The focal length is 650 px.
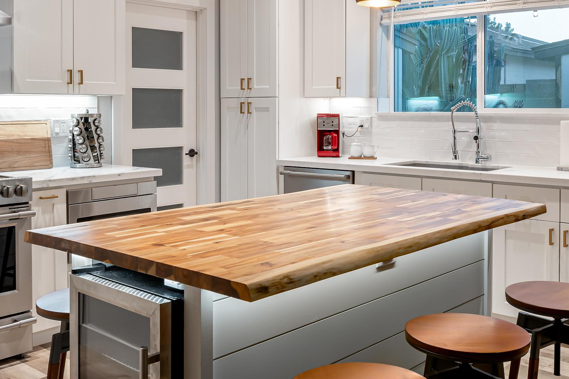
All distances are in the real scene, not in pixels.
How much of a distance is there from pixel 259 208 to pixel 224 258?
0.92 meters

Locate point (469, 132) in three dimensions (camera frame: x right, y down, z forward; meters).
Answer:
(1.39, -0.43, 4.82)

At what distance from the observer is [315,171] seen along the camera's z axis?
4.88 meters

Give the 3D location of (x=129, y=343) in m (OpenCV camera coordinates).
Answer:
(-0.44, 0.44, 1.89)

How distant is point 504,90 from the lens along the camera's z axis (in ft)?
15.4

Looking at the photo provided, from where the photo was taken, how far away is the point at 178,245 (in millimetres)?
1870

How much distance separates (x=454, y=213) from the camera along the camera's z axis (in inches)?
97.2

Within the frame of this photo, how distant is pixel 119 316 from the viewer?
1.92m

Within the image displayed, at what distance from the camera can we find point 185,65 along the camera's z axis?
5350 mm

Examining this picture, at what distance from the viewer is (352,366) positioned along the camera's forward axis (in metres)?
1.81

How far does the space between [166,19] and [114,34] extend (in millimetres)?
865

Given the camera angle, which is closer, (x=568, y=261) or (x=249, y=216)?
(x=249, y=216)

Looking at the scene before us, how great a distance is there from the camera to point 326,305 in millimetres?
2125

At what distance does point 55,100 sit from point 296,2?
2.04m

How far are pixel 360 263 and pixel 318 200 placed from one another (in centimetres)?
109

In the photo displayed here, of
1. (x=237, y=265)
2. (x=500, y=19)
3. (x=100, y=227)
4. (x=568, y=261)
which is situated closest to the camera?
(x=237, y=265)

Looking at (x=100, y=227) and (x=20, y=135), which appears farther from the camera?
(x=20, y=135)

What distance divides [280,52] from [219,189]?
132cm

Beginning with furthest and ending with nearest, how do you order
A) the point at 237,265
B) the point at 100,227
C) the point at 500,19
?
1. the point at 500,19
2. the point at 100,227
3. the point at 237,265

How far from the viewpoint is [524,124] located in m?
4.56

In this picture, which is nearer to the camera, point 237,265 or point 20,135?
point 237,265

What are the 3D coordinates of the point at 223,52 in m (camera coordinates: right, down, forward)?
(-0.52, -1.16, 5.42)

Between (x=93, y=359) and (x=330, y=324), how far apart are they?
2.46 feet
